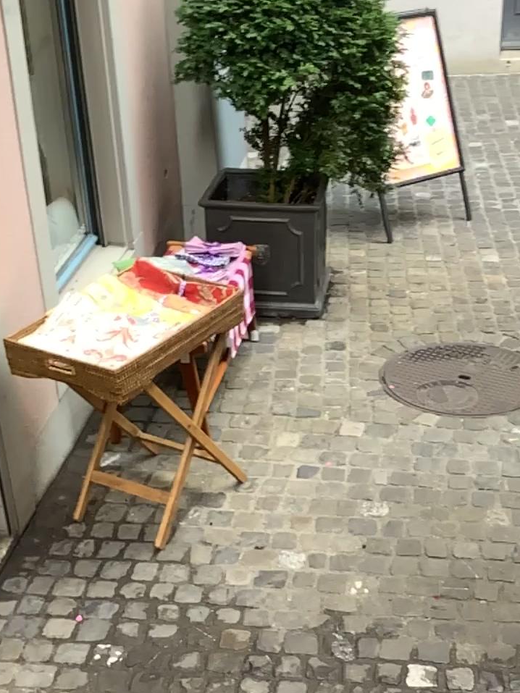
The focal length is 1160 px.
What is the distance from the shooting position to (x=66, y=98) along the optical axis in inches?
196

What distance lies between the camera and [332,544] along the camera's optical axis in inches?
153

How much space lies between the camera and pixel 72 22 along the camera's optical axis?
15.9 feet

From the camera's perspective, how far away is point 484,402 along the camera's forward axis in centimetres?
467

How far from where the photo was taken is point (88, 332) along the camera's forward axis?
12.5 ft

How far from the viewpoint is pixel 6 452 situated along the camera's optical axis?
12.6 ft

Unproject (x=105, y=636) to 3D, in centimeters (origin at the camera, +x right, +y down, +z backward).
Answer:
(-47, 88, -351)

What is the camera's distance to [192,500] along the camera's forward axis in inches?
163

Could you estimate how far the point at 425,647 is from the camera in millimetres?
3397

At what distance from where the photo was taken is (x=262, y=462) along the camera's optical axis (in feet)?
14.3
